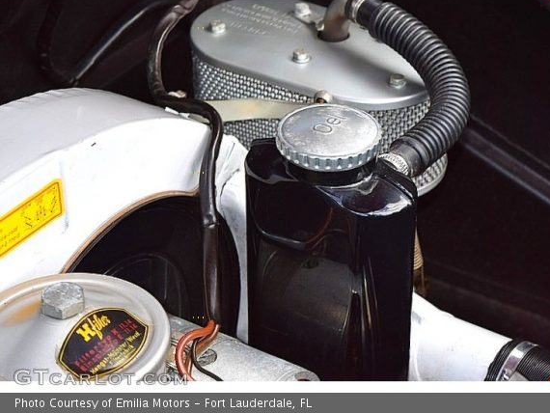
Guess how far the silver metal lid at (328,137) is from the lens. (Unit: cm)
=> 94.0 cm
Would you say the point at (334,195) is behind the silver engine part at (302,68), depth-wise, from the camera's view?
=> no
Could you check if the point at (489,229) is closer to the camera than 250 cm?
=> yes
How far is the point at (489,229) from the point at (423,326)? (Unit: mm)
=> 237 mm
